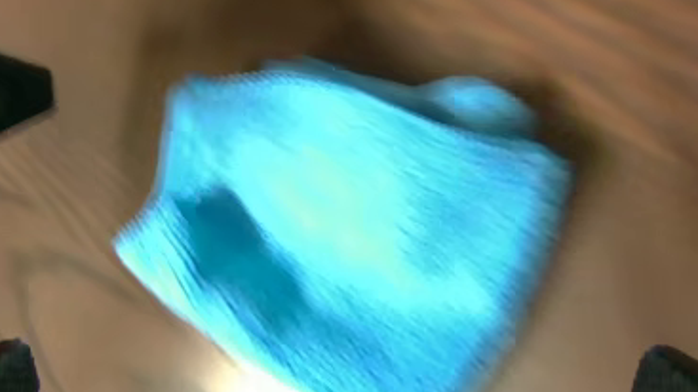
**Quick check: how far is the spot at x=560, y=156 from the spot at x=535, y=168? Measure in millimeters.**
~41 mm

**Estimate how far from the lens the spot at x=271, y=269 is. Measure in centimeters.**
~26.8 cm

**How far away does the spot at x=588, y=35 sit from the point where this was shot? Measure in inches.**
~9.9 in

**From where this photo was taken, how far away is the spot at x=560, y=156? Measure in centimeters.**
~25.0 cm

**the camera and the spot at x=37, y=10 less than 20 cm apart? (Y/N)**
N

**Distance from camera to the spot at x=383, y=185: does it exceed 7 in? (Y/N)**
Y

